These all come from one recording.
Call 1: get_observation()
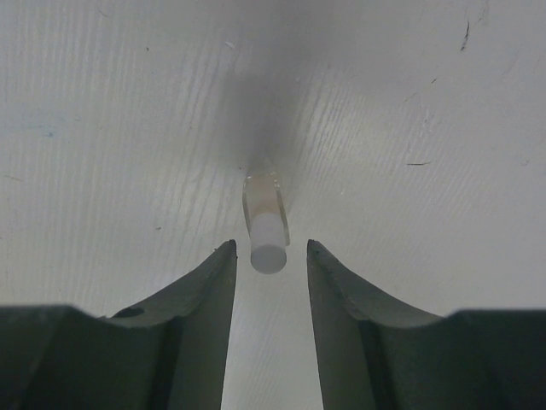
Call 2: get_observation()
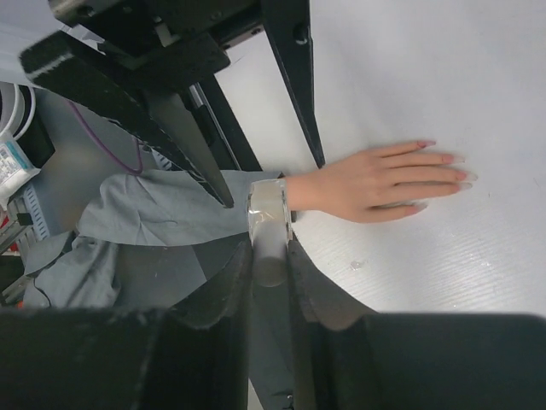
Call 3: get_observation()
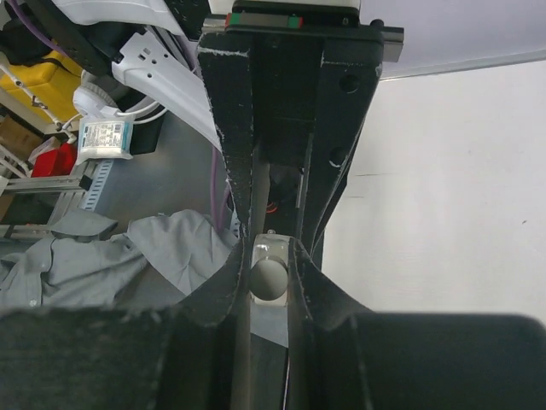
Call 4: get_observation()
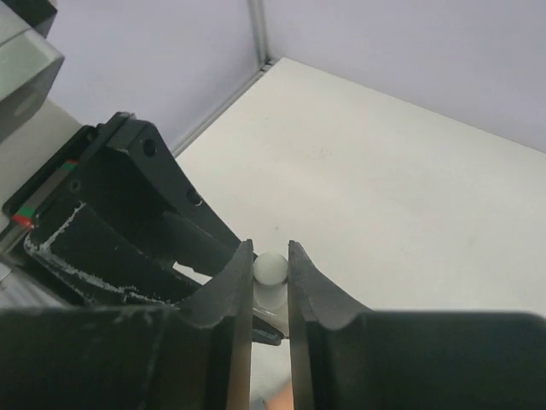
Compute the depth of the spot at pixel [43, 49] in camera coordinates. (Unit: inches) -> ~3.7 in
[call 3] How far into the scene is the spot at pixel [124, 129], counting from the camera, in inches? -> ~27.5 in
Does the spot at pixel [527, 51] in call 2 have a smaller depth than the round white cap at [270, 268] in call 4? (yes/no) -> No
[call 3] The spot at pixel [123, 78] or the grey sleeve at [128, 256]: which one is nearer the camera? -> The spot at pixel [123, 78]
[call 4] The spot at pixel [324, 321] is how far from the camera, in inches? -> ~2.6 in
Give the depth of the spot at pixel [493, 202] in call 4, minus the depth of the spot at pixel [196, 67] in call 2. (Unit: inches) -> 16.5 in
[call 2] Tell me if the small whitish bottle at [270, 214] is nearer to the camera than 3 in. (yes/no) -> No
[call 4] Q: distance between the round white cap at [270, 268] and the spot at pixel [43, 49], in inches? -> ~4.2 in
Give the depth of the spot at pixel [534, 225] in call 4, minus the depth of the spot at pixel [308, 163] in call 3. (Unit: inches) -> 16.7 in
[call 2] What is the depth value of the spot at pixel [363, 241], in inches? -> ~16.5 in
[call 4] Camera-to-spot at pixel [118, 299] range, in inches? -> ~5.2 in
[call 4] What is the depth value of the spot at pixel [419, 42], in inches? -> ~25.3 in
